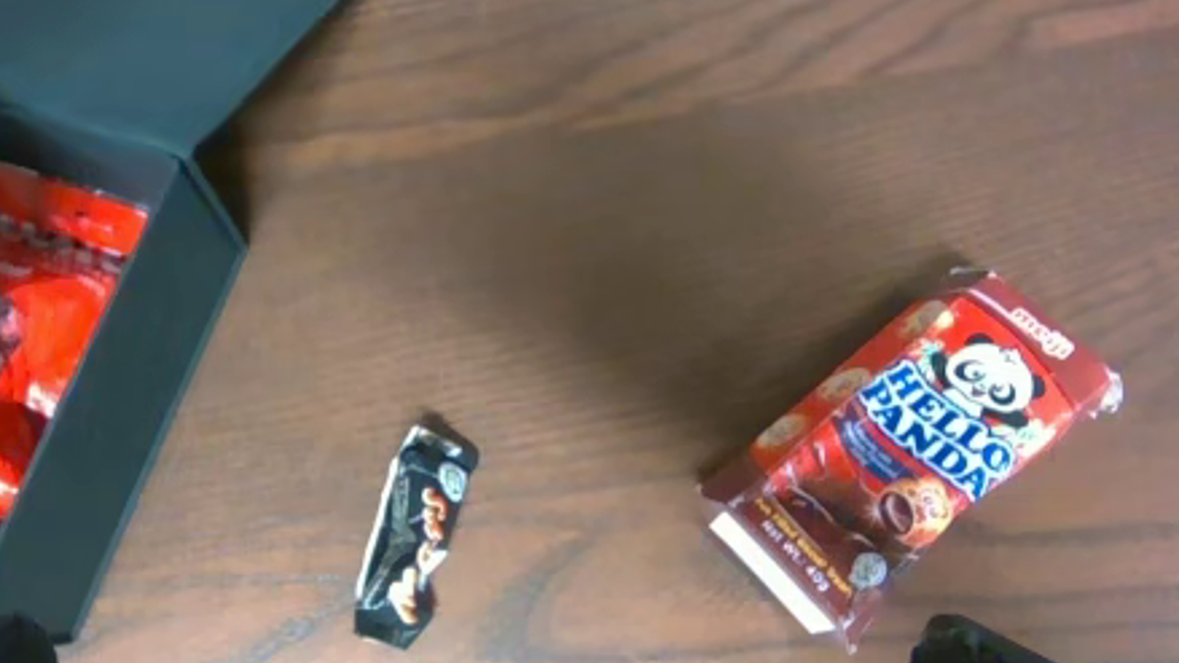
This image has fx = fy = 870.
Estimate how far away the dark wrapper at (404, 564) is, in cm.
33.0
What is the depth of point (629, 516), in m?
0.35
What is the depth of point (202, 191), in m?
0.32
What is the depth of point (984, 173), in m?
0.39
